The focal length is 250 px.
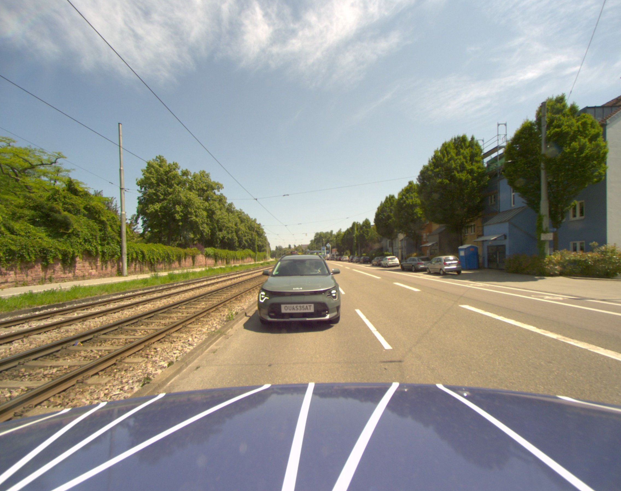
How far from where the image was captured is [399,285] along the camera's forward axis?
12558mm

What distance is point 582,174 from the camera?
13.8m

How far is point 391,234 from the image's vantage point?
46.0 metres

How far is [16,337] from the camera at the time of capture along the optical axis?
5788mm

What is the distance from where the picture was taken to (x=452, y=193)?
2383 centimetres

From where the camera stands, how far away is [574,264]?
48.7 feet

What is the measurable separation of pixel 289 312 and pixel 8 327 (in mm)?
7376

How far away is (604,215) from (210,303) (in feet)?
75.5

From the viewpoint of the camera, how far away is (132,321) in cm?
695

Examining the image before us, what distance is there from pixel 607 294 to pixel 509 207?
45.4 feet

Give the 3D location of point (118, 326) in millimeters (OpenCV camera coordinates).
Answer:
(-5068, 2157, 6494)

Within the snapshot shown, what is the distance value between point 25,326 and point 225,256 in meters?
39.0

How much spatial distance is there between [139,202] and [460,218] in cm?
4518

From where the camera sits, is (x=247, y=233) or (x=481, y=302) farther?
(x=247, y=233)

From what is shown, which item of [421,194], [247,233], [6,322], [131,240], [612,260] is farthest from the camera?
[247,233]

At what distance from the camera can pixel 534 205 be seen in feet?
55.6

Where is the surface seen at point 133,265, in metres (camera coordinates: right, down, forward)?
(-14.76, 1.71, 20.77)

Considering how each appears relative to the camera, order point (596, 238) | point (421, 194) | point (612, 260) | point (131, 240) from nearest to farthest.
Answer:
point (612, 260) < point (596, 238) < point (131, 240) < point (421, 194)

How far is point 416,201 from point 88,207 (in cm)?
3539

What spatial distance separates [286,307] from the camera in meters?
4.76

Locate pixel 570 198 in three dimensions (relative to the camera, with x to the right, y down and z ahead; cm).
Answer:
(1557, -278, 1497)

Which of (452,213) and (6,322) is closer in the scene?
(6,322)

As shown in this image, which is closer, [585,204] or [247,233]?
[585,204]
